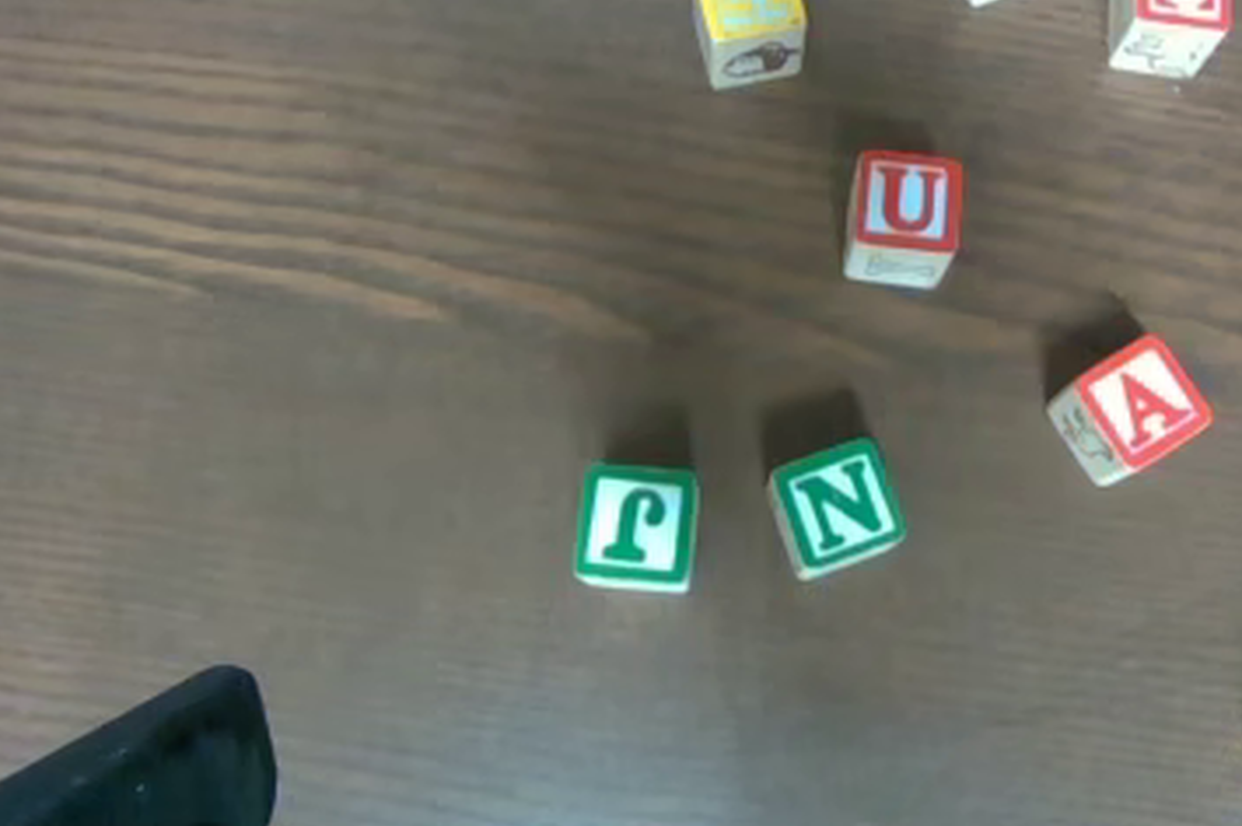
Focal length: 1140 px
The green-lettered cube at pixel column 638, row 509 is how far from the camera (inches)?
Approximately 11.9 inches

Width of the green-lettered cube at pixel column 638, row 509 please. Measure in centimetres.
Approximately 3.0 centimetres

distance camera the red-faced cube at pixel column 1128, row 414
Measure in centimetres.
Approximately 31.6 centimetres

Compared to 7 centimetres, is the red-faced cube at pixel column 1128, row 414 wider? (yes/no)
No

